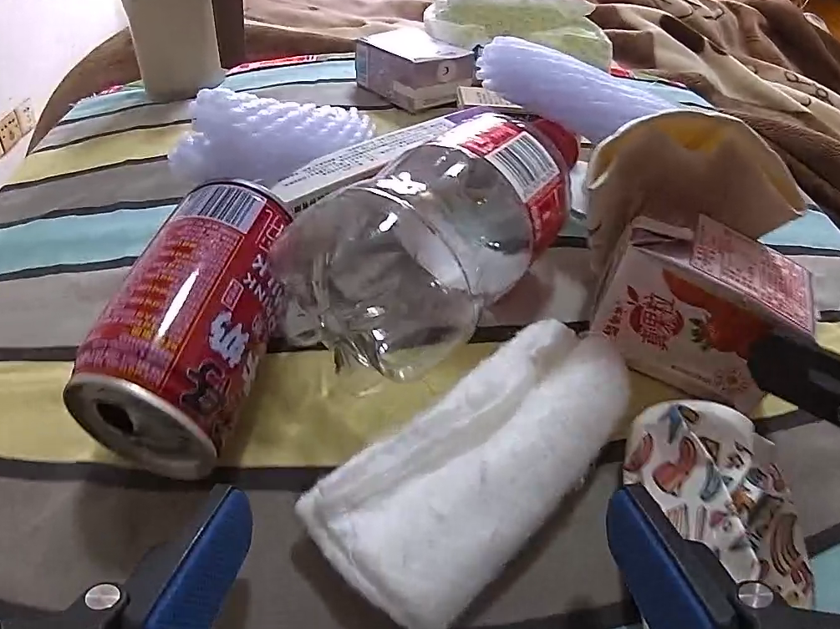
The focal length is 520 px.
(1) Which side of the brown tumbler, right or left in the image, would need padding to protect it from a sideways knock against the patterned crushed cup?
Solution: right
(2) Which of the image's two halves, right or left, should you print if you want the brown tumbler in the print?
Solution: left
